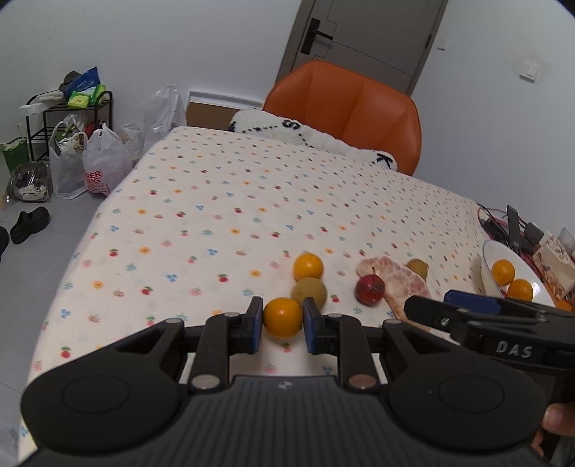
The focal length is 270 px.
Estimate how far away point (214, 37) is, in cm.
114.5
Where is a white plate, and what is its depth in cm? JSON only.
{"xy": [494, 250], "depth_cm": 30.8}
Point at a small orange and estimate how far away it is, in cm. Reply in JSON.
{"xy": [504, 271], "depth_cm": 27.3}
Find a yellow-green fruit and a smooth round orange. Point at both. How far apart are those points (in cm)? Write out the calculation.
Yellow-green fruit: pixel (308, 286), depth ≈ 18.2 cm
Smooth round orange: pixel (282, 313), depth ≈ 13.9 cm
Offset in the image plane ≈ 1.9 cm
Depth offset = 18.2 - 13.9 = 4.3 cm
Distance = sqrt(offset in the image plane^2 + depth offset^2) = sqrt(1.9^2 + 4.3^2) = 4.7 cm
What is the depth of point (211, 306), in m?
0.172
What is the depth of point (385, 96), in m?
0.690
